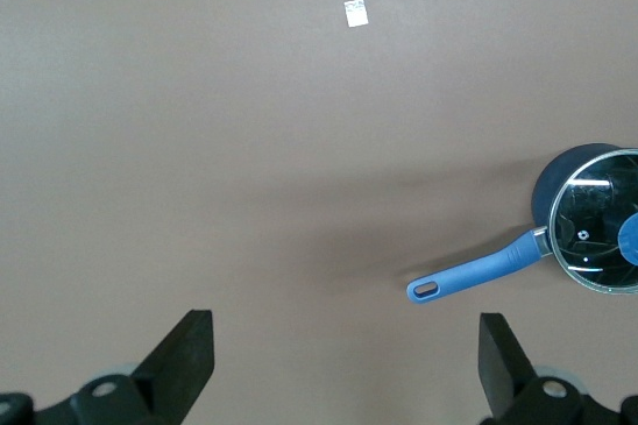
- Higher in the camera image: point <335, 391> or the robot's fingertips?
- The robot's fingertips
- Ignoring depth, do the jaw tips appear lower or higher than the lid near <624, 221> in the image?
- Lower
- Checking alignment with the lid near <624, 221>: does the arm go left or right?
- Right
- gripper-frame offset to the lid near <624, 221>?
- 282 millimeters to the right, then 44 millimeters down, then 325 millimeters forward
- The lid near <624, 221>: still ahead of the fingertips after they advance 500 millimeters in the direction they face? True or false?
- False
